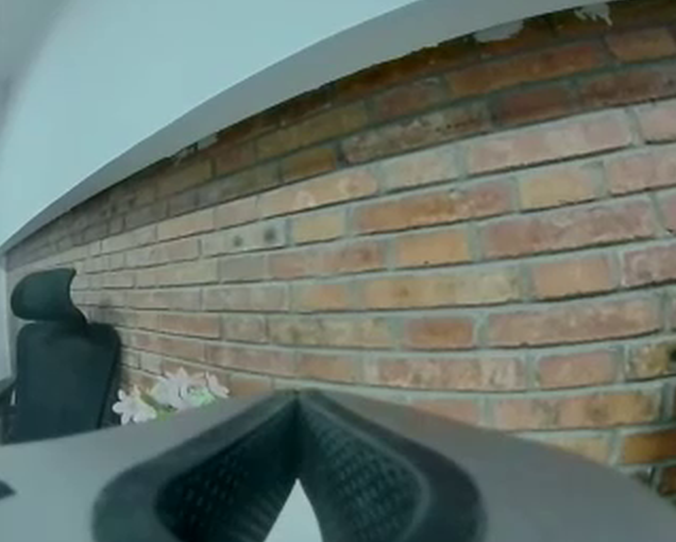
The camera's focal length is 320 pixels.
Q: Of the two, the point at (x=472, y=358) and the point at (x=105, y=145), which is closest to the camera? Tell me briefly.
A: The point at (x=472, y=358), by the look of it.
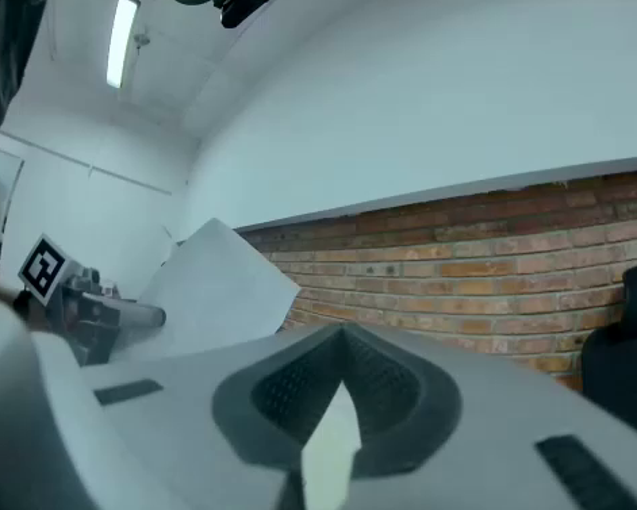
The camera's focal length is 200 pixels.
Q: Of the two, the point at (x=345, y=114) and the point at (x=185, y=223), which is closest to the camera? Tell me briefly.
A: The point at (x=345, y=114), by the look of it.
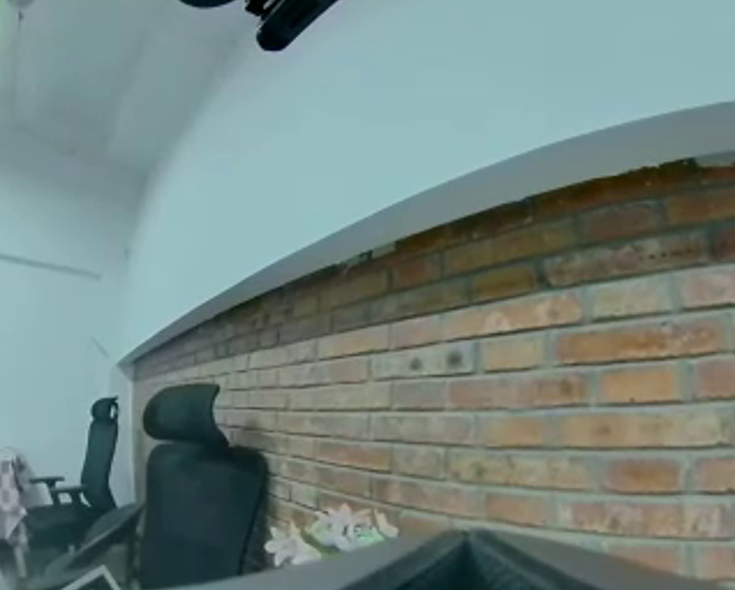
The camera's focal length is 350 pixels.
Q: Of the two, the point at (x=354, y=322) and the point at (x=604, y=260), which is closest to the camera? Tell me briefly.
A: The point at (x=604, y=260), by the look of it.
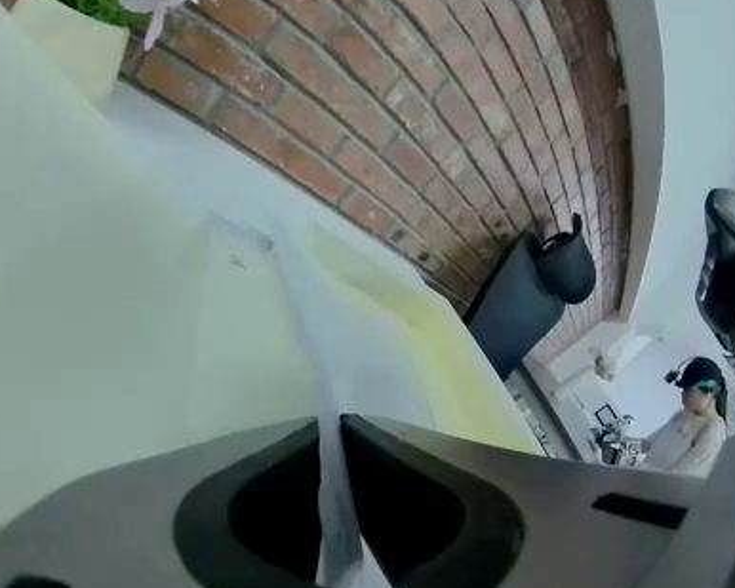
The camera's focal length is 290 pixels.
Q: Of the two, the point at (x=425, y=107) and the point at (x=309, y=52), which is closest to the camera? Tell me briefly.
A: The point at (x=309, y=52), by the look of it.
